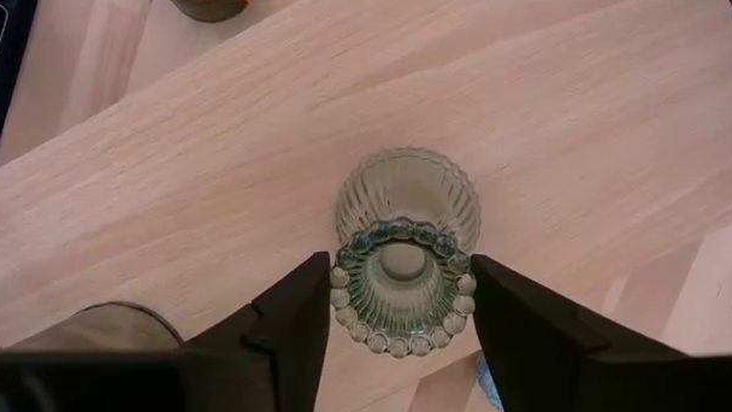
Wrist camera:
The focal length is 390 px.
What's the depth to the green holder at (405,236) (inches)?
Its depth is about 4.0 inches.
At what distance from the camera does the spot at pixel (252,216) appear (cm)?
The depth is 19.4 centimeters.
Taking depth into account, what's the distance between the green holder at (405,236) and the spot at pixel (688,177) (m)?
About 0.176 meters, straight-line.
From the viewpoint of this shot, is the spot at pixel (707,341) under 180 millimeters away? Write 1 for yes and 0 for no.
0
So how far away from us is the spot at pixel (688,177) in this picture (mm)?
It's roughly 192 millimeters from the lens.
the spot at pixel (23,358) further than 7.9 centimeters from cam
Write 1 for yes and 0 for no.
0
